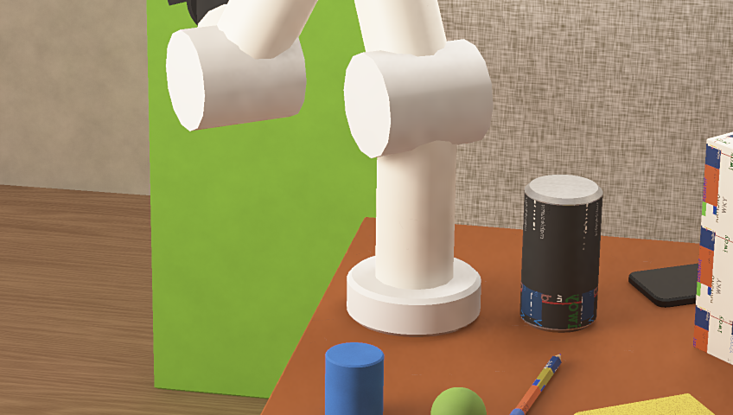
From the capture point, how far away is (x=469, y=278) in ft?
6.808

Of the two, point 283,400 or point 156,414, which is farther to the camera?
point 156,414

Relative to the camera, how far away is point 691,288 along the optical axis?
6.992 ft

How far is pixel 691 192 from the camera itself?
7.824ft

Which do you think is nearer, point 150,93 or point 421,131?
point 421,131

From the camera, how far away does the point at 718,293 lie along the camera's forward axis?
1.994 meters

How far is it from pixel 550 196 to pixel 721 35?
0.392 meters

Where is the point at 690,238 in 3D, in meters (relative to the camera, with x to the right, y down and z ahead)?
(0.321, 0.030, 2.402)

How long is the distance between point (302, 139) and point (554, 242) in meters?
1.520

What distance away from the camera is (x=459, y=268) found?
6.879 ft

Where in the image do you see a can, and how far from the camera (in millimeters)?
(560, 252), 2027 millimeters

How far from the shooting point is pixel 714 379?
1.972 metres

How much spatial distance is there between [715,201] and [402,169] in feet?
0.850

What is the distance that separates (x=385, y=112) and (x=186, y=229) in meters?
1.655

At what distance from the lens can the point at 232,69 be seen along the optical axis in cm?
206.4

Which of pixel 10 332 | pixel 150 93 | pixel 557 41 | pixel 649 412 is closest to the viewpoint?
pixel 649 412

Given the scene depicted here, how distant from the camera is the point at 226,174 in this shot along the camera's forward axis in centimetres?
356.0

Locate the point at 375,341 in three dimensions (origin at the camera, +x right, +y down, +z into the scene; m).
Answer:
(0.008, 0.112, 2.036)
